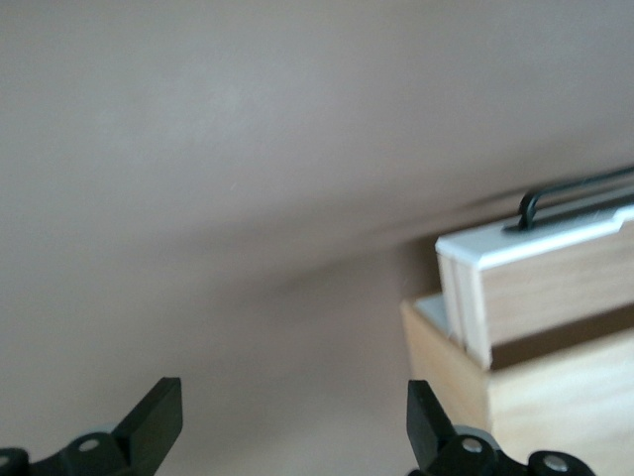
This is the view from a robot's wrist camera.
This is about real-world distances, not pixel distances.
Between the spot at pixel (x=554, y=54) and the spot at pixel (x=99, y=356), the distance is 681 millimetres.
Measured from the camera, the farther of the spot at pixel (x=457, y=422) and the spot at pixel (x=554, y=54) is the spot at pixel (x=554, y=54).
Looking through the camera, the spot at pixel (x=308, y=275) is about 491 millimetres away.
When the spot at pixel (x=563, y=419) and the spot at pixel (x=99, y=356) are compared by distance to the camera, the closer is the spot at pixel (x=563, y=419).
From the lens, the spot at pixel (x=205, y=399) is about 499 millimetres away.
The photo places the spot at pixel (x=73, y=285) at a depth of 441 millimetres.
